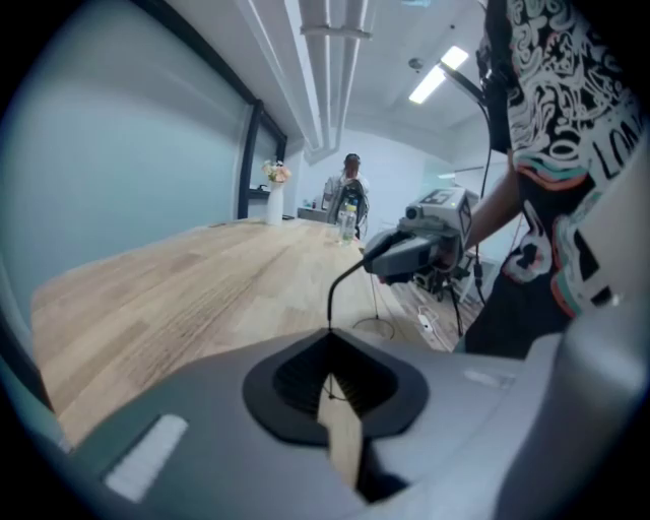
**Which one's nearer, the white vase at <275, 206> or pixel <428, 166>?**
the white vase at <275, 206>

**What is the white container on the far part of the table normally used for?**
Holding flowers

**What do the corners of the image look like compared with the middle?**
Dark, almost black

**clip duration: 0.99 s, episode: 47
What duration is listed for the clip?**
0.99 s

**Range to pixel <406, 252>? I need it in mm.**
about 165 mm

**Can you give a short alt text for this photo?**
A wide-angle gripper view of a wooden table in a bright room with two people nearby.

